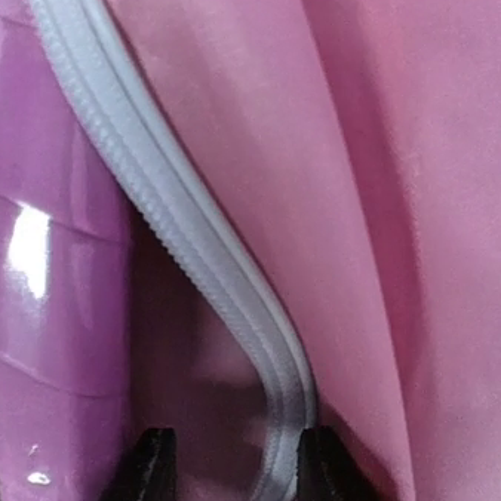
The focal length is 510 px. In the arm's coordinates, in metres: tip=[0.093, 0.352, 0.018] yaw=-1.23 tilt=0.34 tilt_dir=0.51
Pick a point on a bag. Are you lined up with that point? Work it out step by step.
Bag: pixel (343, 57)
Spot straight below the gripper: (236, 449)
Offset right in the image ≈ 0.018 m
Offset up in the image ≈ 0.075 m
Image right, in the arm's axes = (cos(yaw), sin(yaw)) = (cos(-1.23), sin(-1.23)) = (0.334, -0.942)
Image up, in the arm's axes = (-sin(yaw), cos(yaw)) = (0.942, 0.334)
Move = offset right × image right + offset up × image up = 0.018 × (0.334, -0.942) + 0.075 × (0.942, 0.334) = (0.077, 0.008) m
Goal = tip + move = (0.093, 0.352) + (0.077, 0.008) = (0.170, 0.360) m
Length of the move = √(0.077² + 0.008²) = 0.077 m
Lined up (within 0.02 m)? 0.077 ≥ 0.02, so no
